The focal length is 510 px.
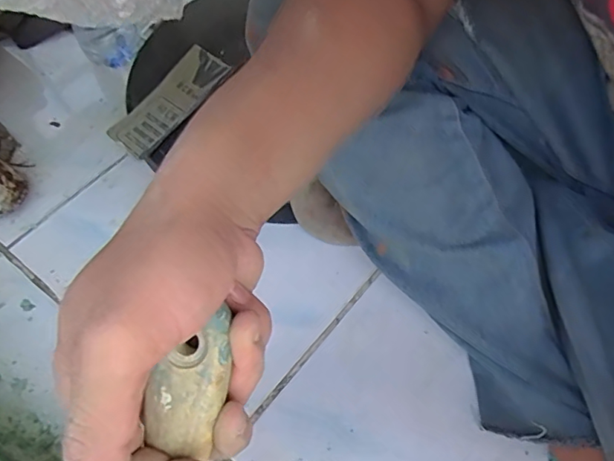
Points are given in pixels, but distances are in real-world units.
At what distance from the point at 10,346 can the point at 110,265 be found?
0.345m

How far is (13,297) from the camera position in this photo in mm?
464

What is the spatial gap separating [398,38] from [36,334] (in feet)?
1.252

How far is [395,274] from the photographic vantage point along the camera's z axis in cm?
39.4

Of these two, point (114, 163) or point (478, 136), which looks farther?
point (114, 163)

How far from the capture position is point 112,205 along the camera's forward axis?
20.78 inches

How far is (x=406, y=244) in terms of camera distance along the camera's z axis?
0.372 meters

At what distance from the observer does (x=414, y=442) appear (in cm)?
37.0

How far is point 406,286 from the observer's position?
1.281ft

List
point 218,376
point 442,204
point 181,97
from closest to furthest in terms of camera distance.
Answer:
point 218,376 < point 442,204 < point 181,97

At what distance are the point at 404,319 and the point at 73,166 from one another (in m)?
0.387

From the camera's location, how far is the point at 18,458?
1.268ft

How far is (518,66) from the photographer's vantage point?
358mm

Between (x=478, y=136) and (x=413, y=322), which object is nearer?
(x=478, y=136)

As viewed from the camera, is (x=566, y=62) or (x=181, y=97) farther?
(x=181, y=97)

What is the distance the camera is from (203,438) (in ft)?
0.608

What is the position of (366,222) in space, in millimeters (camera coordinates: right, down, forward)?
(46, -6, 388)

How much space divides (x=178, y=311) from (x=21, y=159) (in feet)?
1.637

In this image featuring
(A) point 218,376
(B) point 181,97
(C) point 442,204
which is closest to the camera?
(A) point 218,376

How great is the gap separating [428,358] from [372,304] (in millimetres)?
66

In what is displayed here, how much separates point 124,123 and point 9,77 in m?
0.243

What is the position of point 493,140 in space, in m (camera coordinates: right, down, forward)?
(0.134, -0.064, 0.365)

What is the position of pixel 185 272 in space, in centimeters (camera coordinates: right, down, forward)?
(-3.9, 1.4, 16.0)
